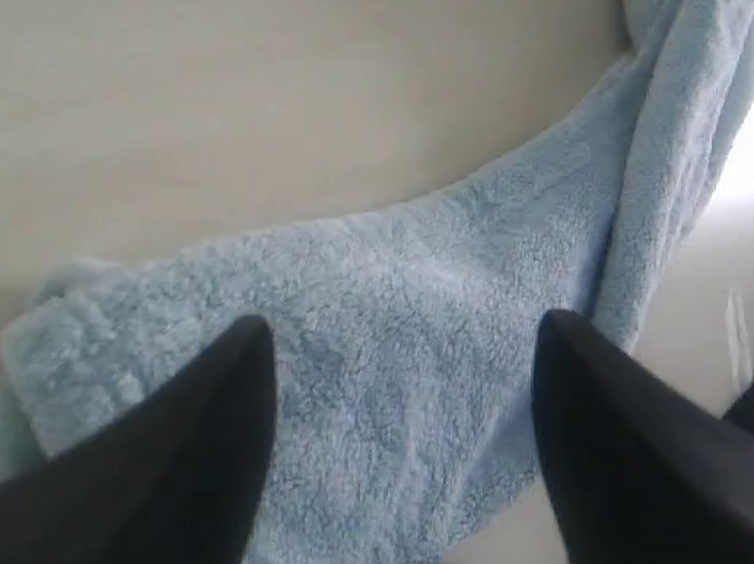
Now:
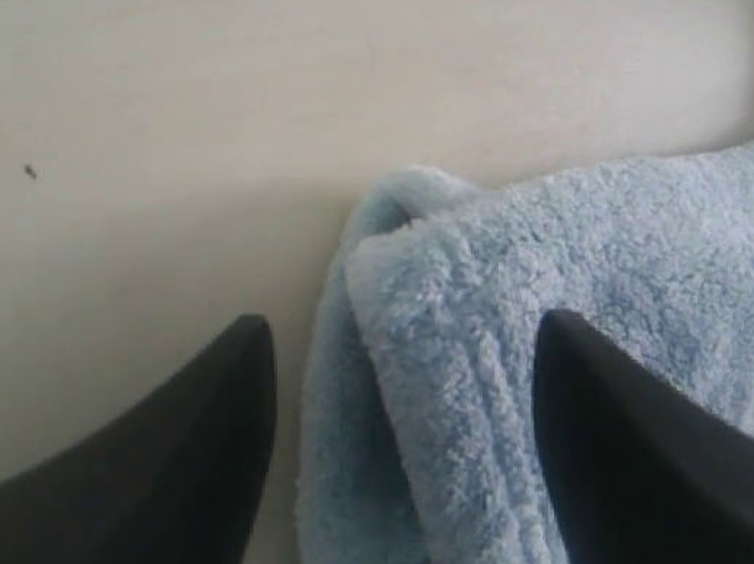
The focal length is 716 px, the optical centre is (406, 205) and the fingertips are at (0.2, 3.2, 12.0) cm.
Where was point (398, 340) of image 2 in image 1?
[41, 392]
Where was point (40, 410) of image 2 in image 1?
out of view
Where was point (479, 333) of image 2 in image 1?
[117, 376]
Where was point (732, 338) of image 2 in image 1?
[375, 347]
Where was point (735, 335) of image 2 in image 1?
[378, 345]
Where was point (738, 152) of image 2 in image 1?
[398, 207]
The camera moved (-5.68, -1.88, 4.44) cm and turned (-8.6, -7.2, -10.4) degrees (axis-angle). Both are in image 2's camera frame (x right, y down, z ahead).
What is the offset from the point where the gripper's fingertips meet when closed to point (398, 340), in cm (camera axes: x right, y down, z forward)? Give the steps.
Match in image 1: (41, 392)
Lens distortion: small
With the camera's turn undone = (41, 392) rotated by (8.6, 7.2, 10.4) degrees = (138, 219)
Shift in x = 138 - 398 = -260 px
Pixels from centre = 138 - 406 = -268 px
Depth = (focal length · move right - pixels from centre · move ahead) / shift = (716 · (-5.68) - (-268) · 4.44) / (-260) = (-4066.88 - (-1189.92)) / (-260) = -2876.96 / (-260) = 11.1 cm
Right of the camera = (x - centre x) · depth / focal length = (398 - 406) · 11.1 / 716 = -0.1 cm
Down from the camera = (y - centre y) · depth / focal length = (340 - 205) · 11.1 / 716 = 2.1 cm
From the fingertips = (right, down, depth) - fingertips = (-0.1, 2.1, 11.1) - (0.2, 3.2, 12.0) = (-0.3, -1.1, -0.9) cm
Would closing now pinch that exact spot? maybe
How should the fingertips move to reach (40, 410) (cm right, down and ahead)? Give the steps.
Match in image 1: out of view, so can't triangulate
Estimated depth ≈ 11.1 cm
Right of the camera = (x - centre x) · depth / focal length = (40 - 406) · 11.1 / 716 = -5.7 cm
Down from the camera = (y - centre y) · depth / focal length = (410 - 205) · 11.1 / 716 = 3.2 cm
From the fingertips = (right, down, depth) - fingertips = (-5.7, 3.2, 11.1) - (0.2, 3.2, 12.0) = (-5.9, 0.0, -0.9) cm
Would closing now pinch that exact spot? no
